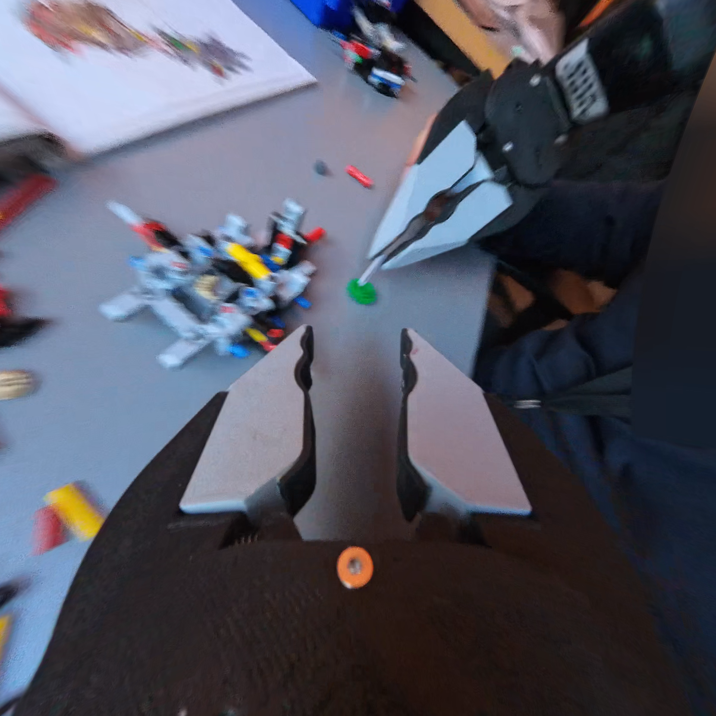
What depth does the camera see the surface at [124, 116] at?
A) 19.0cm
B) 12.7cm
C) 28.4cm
A) 19.0cm

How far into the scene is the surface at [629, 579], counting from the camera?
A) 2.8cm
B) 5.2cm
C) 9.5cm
B) 5.2cm

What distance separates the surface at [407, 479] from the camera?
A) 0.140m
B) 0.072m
B) 0.072m

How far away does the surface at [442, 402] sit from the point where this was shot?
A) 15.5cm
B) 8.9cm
B) 8.9cm

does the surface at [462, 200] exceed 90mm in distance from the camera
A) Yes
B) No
A) Yes

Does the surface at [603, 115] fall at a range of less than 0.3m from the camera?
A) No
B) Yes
B) Yes

